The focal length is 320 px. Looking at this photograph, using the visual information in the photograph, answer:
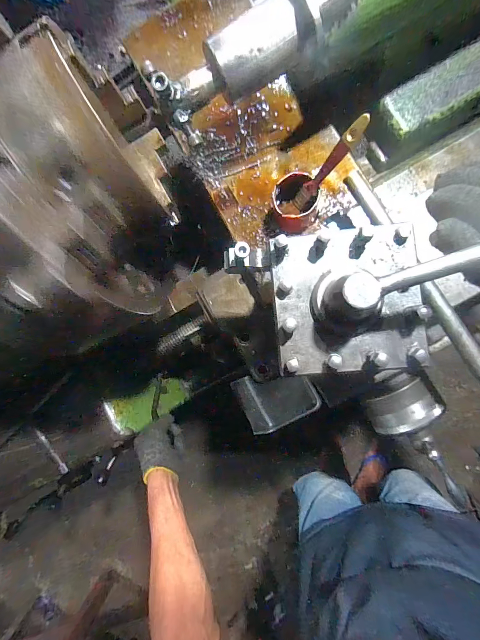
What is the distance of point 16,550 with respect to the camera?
1.39m

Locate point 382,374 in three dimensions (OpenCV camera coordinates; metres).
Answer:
(0.203, 0.078, 0.451)

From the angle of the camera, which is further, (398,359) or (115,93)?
(115,93)

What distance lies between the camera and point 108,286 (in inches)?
13.70

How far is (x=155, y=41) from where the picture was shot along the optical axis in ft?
1.68

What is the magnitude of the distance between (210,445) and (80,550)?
71.4 cm

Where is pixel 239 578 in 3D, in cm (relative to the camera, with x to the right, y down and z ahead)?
(0.0, 101.7, 126.3)

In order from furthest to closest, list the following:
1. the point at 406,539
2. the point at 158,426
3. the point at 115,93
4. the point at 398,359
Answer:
the point at 158,426 > the point at 406,539 > the point at 115,93 > the point at 398,359

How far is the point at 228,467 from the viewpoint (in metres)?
1.39

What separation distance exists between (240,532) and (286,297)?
4.395 feet

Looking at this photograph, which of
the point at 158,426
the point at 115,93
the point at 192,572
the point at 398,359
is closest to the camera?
the point at 398,359

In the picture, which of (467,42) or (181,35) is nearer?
(467,42)

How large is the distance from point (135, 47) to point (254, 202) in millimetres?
322

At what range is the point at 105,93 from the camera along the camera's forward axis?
12.87 inches

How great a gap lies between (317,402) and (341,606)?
0.798 ft

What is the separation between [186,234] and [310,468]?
1.05 meters

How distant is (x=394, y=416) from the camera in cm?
47.1

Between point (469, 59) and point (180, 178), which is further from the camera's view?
point (180, 178)

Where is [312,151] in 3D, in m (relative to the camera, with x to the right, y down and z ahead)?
(0.109, -0.255, 0.478)

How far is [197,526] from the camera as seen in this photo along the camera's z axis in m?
1.33

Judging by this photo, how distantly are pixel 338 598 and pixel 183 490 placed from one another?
1114 mm

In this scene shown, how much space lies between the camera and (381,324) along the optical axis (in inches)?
11.74

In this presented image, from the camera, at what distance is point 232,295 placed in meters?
0.54
